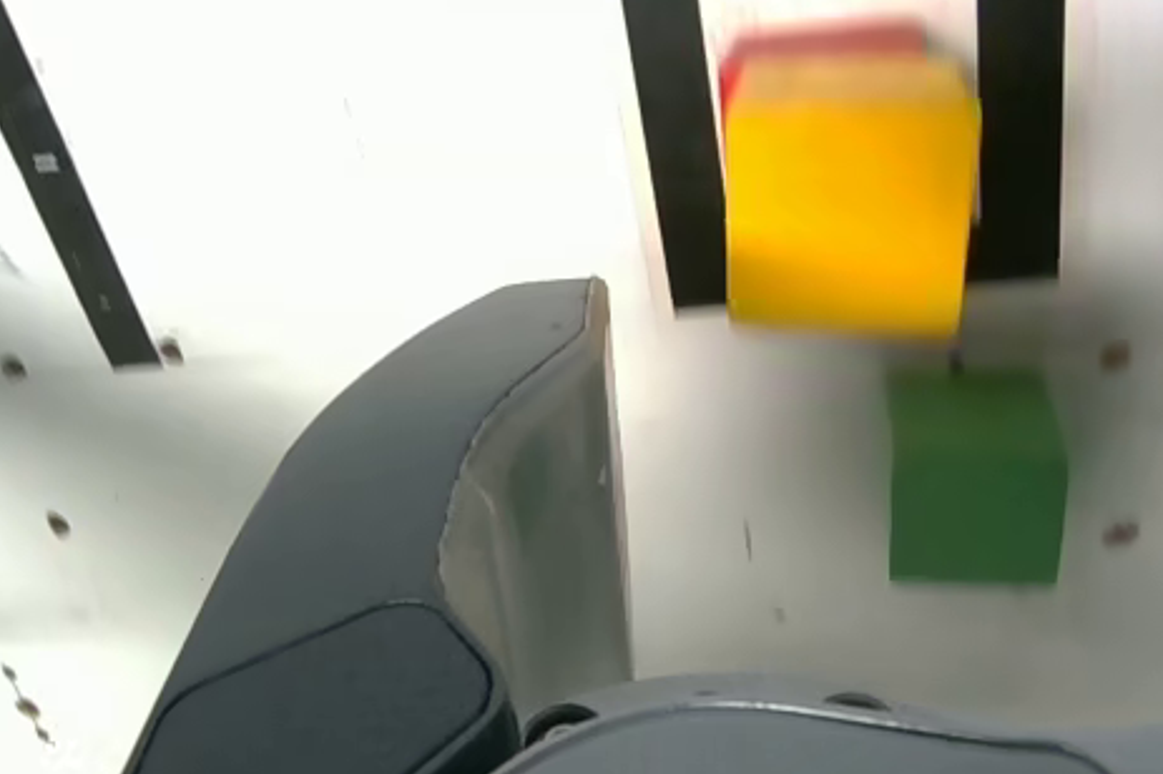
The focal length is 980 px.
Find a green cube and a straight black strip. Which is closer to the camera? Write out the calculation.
Green cube: at (975, 478), depth ~ 22.9 cm
Straight black strip: at (18, 106), depth ~ 28.1 cm
Comparison: 22.9 < 28.1
Answer: green cube
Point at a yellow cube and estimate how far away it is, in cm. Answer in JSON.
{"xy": [850, 194], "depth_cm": 16.3}
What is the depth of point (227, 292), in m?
0.297
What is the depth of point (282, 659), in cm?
7.3
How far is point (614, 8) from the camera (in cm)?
23.4
